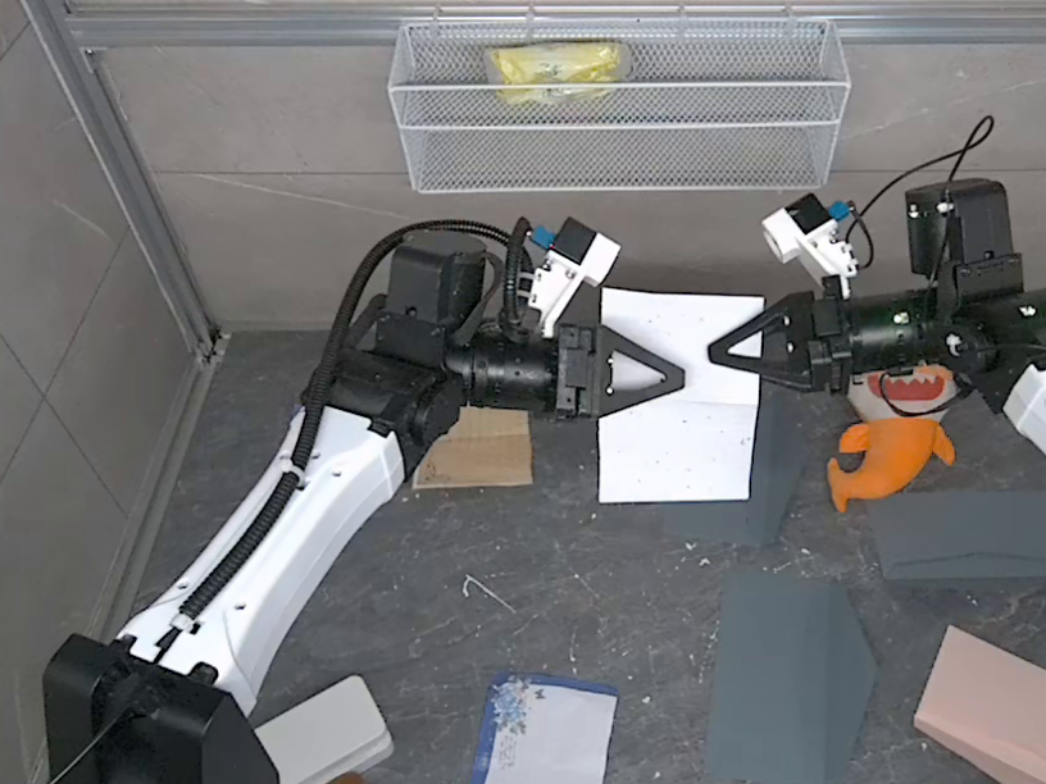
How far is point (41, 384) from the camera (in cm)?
93.2
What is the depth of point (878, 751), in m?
0.884
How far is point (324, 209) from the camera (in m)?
1.112
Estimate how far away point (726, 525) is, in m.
1.034
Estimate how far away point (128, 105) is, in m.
1.015
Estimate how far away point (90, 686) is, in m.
0.440
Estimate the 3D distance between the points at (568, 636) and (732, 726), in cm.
18.5
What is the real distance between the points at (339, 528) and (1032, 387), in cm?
42.1
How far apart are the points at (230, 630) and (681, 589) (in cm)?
59.8
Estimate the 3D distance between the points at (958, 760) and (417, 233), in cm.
67.6
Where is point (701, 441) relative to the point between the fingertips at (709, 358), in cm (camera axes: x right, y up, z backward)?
-0.5, -6.4, -0.9
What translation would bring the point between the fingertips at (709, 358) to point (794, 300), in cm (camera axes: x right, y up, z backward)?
5.9, 4.1, 2.7
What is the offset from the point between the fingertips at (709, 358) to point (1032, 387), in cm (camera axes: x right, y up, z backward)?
17.8, -2.6, 14.7
